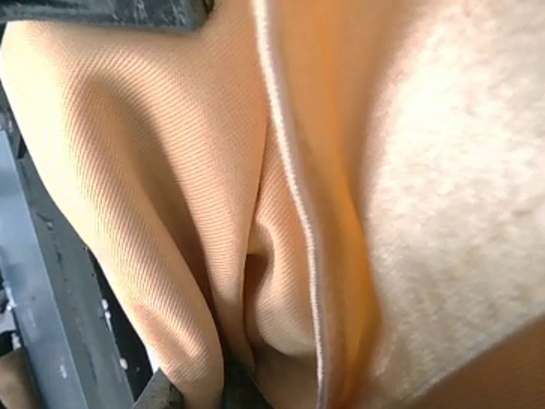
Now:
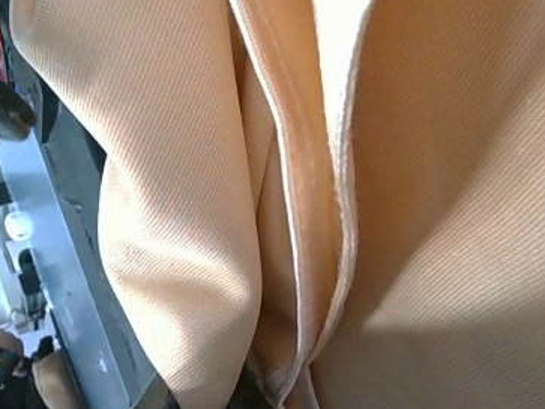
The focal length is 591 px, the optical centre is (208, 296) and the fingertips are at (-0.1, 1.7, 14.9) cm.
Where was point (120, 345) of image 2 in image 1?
[81, 354]
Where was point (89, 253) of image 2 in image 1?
[57, 267]
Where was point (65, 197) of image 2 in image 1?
[37, 213]
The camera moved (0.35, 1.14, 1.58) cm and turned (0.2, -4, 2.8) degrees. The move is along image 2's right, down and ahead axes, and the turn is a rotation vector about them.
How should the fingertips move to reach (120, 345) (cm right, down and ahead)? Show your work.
In image 1: (81, 354)
Lens distortion: small, but the parallax is too slight for a reliable depth
Depth by eye ≈ 34.0 cm
Right of the camera = (x - centre x) * depth / focal length = (120 - 208) * 34.0 / 591 = -5.1 cm
Down from the camera = (y - centre y) * depth / focal length = (345 - 296) * 34.0 / 591 = 2.8 cm
Offset = (right, down, depth) - fingertips = (-5.1, 2.8, 34.0) - (-0.1, 1.7, 14.9) = (-5.0, 1.1, 19.1) cm
Between the fingers? no
